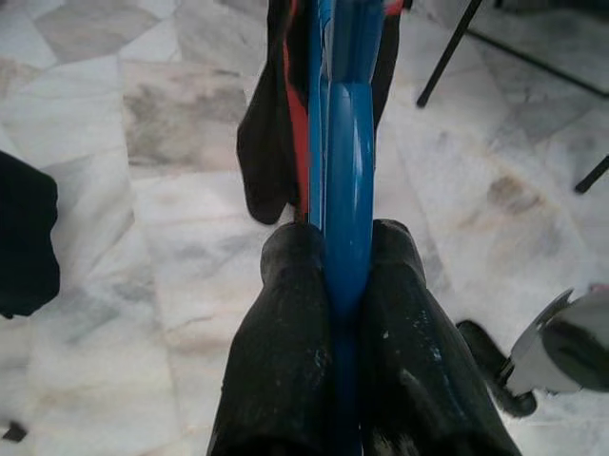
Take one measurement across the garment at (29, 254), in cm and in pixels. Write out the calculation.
Real span ~ 29.8 cm
Edge pixels: (29, 166), (29, 314)
Span in pixels = 314 - 166 = 148 px
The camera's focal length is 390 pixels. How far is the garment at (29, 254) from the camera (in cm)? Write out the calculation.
Distance from the camera = focal length * real span / span in pixels = 390 * 29.8 / 148 = 78.5 cm
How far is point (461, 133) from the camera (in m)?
0.92
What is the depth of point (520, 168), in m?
0.88
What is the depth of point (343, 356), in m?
0.07
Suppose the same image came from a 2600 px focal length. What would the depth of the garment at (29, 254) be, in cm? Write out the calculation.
Distance from the camera = focal length * real span / span in pixels = 2600 * 29.8 / 148 = 523.5 cm
